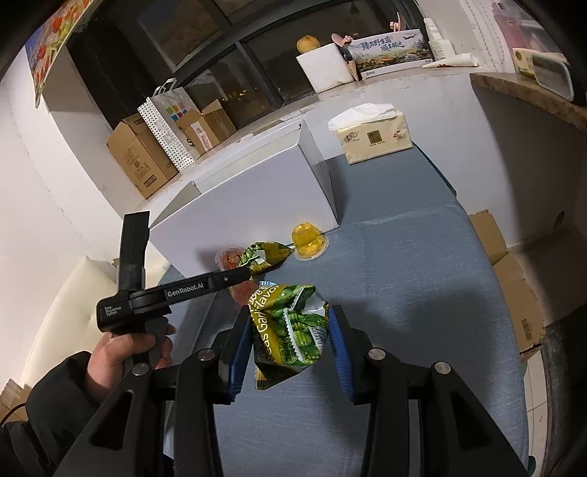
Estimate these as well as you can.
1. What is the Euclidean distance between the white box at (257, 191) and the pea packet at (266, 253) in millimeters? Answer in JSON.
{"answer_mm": 75}
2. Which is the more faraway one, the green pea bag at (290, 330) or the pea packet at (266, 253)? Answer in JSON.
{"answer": "pea packet"}
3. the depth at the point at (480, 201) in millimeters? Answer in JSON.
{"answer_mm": 508}
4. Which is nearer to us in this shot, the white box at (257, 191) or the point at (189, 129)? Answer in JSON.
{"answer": "white box at (257, 191)"}
